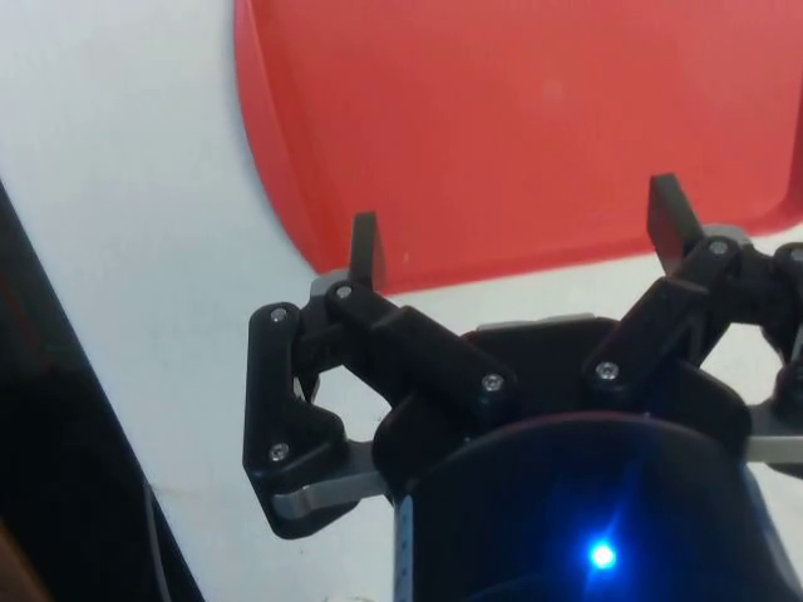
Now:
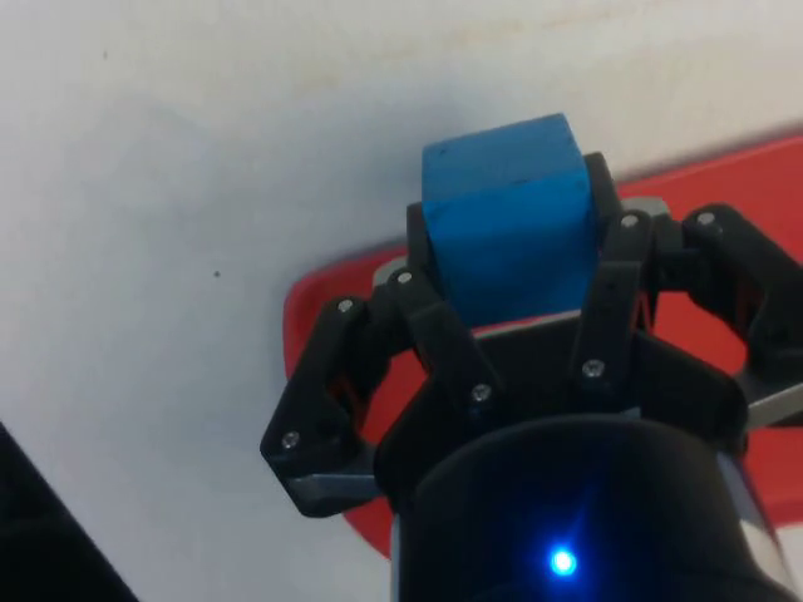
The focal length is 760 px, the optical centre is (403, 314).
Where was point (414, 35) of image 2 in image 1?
out of view
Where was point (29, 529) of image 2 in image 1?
out of view
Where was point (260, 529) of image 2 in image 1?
[188, 230]
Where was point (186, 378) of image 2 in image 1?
[138, 47]
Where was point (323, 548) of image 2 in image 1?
[244, 257]
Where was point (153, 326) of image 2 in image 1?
out of view
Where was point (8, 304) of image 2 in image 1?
out of view
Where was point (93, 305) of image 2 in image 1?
out of view
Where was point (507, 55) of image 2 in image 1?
out of view
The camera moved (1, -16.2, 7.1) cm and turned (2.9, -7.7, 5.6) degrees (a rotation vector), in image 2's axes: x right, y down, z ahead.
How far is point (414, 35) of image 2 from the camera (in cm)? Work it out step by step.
In image 1: out of view, so can't triangulate
Estimated depth ≈ 31.6 cm
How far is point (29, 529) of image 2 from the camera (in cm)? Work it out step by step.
In image 1: out of view, so can't triangulate
Estimated depth ≈ 152.6 cm
